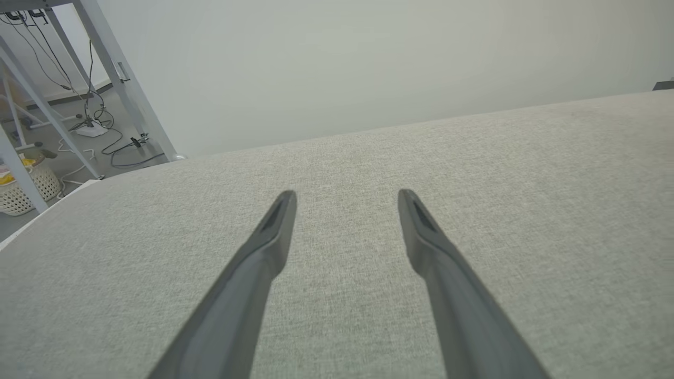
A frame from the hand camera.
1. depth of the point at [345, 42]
approximately 472mm
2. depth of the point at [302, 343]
approximately 135mm
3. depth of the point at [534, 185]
approximately 208mm
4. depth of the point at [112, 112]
approximately 1779mm
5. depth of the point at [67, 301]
approximately 173mm
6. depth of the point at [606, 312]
approximately 127mm
